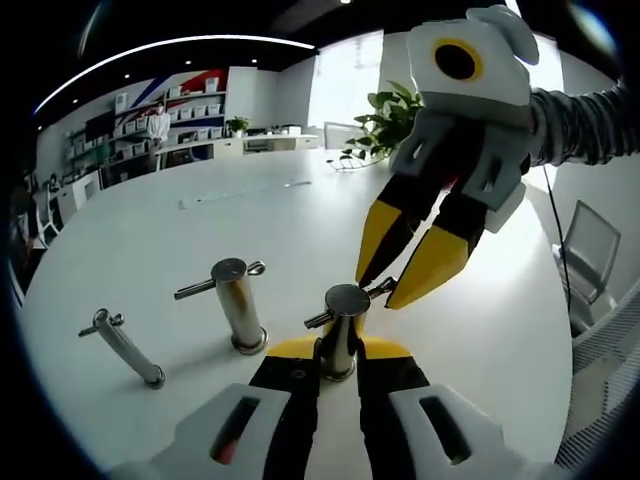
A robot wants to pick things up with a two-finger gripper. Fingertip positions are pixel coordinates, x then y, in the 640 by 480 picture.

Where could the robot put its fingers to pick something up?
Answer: [[172, 345], [284, 283]]

